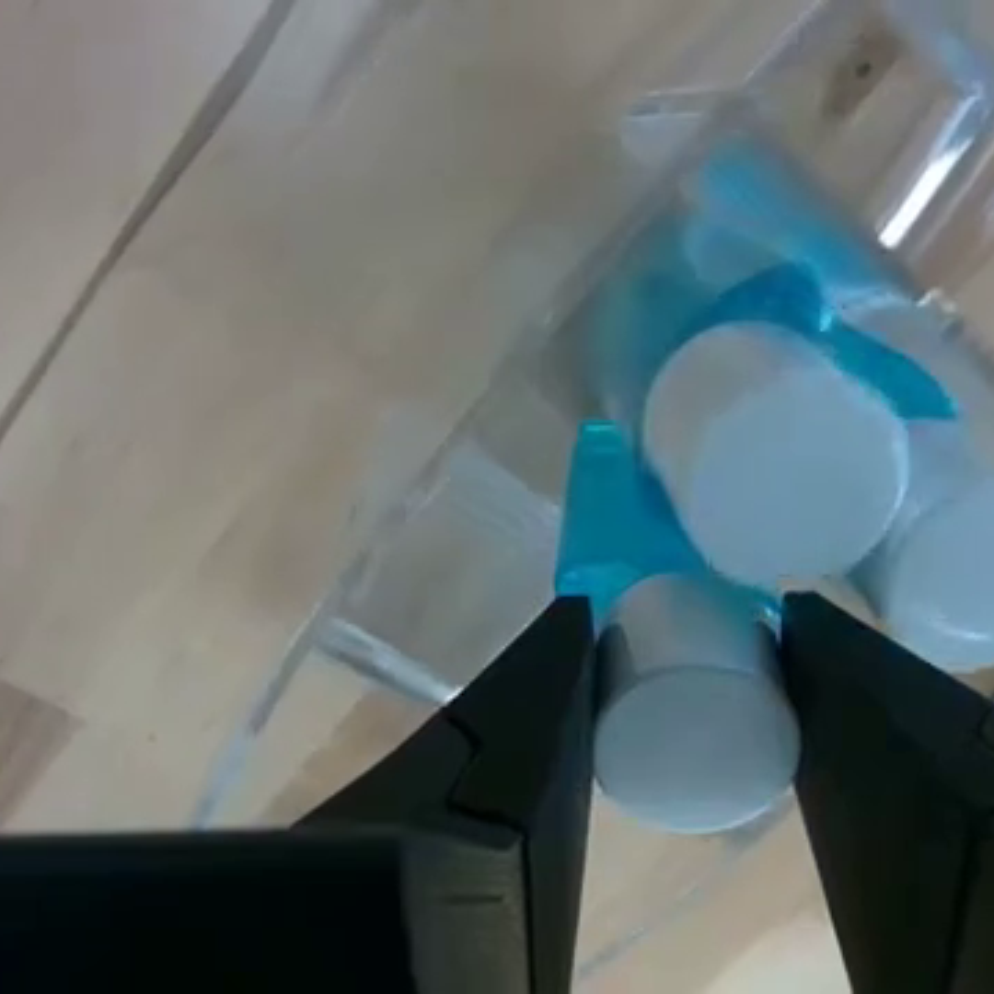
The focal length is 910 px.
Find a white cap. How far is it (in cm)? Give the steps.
Location: (777, 440)
Opposite edges: (672, 357), (865, 550)
Apparent size = √((865 − 672)² + (550 − 357)²) = 273 px
True size ≈ 2.7 cm
Depth = focal length × true size ÷ apparent size = 910 × 2.7 ÷ 273 = 9.0 cm
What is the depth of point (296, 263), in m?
0.16
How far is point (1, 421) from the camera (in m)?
0.17
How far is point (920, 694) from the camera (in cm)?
7.9
